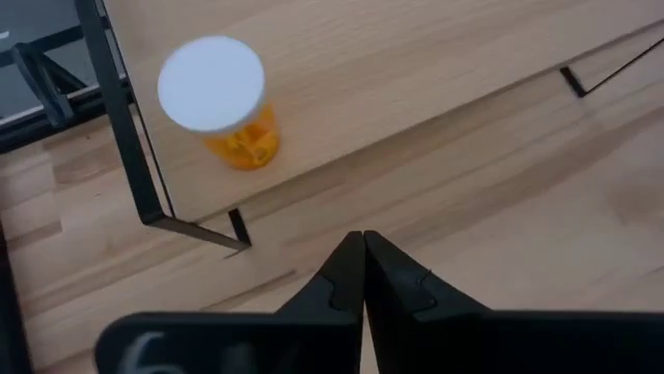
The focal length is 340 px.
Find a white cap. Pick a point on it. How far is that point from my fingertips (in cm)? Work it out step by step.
Where the fingertips would meet: pixel (365, 248), depth ≈ 11.0 cm
White cap: pixel (211, 86), depth ≈ 13.6 cm
Ahead = object depth - fingertip depth = 13.6 - 11.0 = 2.6 cm
Right of the fingertips ≈ -6.0 cm
Down from the fingertips ≈ -6.1 cm
Straight-line distance = sqrt(ahead^2 + right^2 + down^2) = sqrt(2.6^2 + (-6.0)^2 + (-6.1)^2) = 8.9 cm
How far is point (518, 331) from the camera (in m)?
0.034
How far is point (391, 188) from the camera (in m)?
0.348
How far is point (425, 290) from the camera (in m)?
0.066
